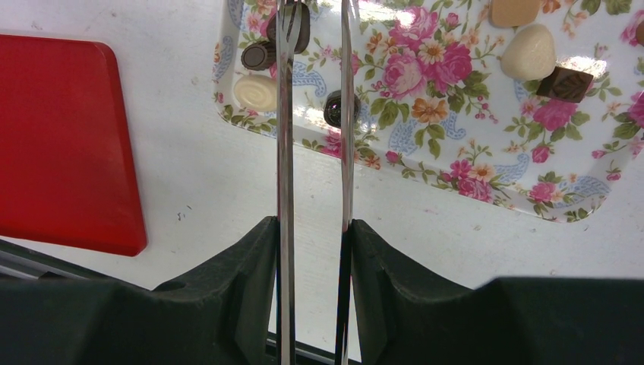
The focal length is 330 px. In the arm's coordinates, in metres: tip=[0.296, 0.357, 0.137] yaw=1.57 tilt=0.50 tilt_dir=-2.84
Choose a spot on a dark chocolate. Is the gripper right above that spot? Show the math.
Dark chocolate: pixel (334, 100)
Where the gripper would land: (338, 148)
Error right in the image ≈ -0.004 m
Error up in the image ≈ 0.037 m
Image right, in the arm's axes = (cos(yaw), sin(yaw)) = (cos(1.57), sin(1.57)) = (0.001, 1.000)
Image up, in the arm's axes = (-sin(yaw), cos(yaw)) = (-1.000, 0.001)
Move = error right · image right + error up · image up = -0.004 · (0.001, 1.000) + 0.037 · (-1.000, 0.001) = (-0.037, -0.004) m
New position = tip + move = (0.296, 0.357) + (-0.037, -0.004) = (0.259, 0.353) m
Distance to move = √((-0.037)² + (-0.004)²) = 0.037 m
Lined up (within 0.02 m)? 0.037 ≥ 0.02, so no
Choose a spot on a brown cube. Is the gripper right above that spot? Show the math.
Brown cube: pixel (564, 85)
Where the gripper would land: (338, 148)
Error right in the image ≈ 0.143 m
Error up in the image ≈ 0.052 m
Image right, in the arm's axes = (cos(yaw), sin(yaw)) = (cos(1.57), sin(1.57)) = (0.001, 1.000)
Image up, in the arm's axes = (-sin(yaw), cos(yaw)) = (-1.000, 0.001)
Move = error right · image right + error up · image up = 0.143 · (0.001, 1.000) + 0.052 · (-1.000, 0.001) = (-0.052, 0.143) m
New position = tip + move = (0.296, 0.357) + (-0.052, 0.143) = (0.244, 0.500) m
Distance to move = √((-0.052)² + 0.143²) = 0.152 m
Lined up (within 0.02 m)? 0.152 ≥ 0.02, so no
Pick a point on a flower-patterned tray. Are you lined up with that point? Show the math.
Flower-patterned tray: pixel (531, 152)
Where the gripper would land: (338, 148)
Error right in the image ≈ 0.141 m
Error up in the image ≈ 0.002 m
Image right, in the arm's axes = (cos(yaw), sin(yaw)) = (cos(1.57), sin(1.57)) = (0.001, 1.000)
Image up, in the arm's axes = (-sin(yaw), cos(yaw)) = (-1.000, 0.001)
Move = error right · image right + error up · image up = 0.141 · (0.001, 1.000) + 0.002 · (-1.000, 0.001) = (-0.002, 0.141) m
New position = tip + move = (0.296, 0.357) + (-0.002, 0.141) = (0.294, 0.498) m
Distance to move = √((-0.002)² + 0.141²) = 0.141 m
Lined up (within 0.02 m)? 0.141 ≥ 0.02, so no
